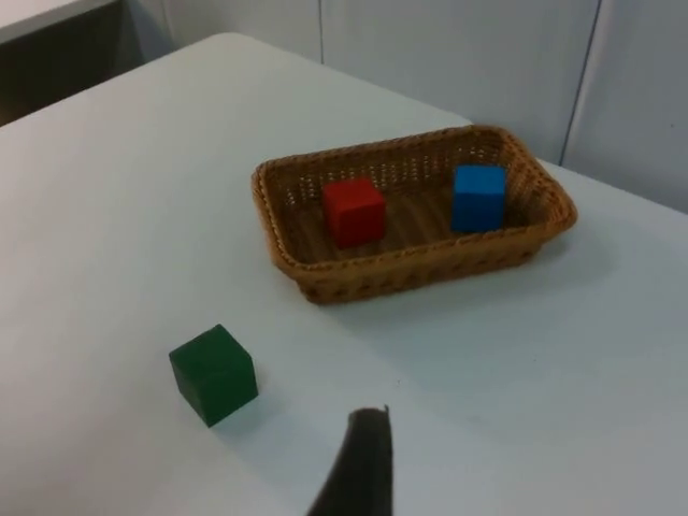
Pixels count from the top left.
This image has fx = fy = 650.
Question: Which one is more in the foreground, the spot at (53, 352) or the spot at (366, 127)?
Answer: the spot at (53, 352)

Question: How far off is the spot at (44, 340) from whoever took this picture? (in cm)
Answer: 60.2 centimeters

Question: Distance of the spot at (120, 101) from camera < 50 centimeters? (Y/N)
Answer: N

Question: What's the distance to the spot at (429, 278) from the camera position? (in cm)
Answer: 63.1 centimeters

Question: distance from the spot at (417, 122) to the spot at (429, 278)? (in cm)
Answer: 32.0 centimeters

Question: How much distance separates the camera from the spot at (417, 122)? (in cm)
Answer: 87.3 centimeters

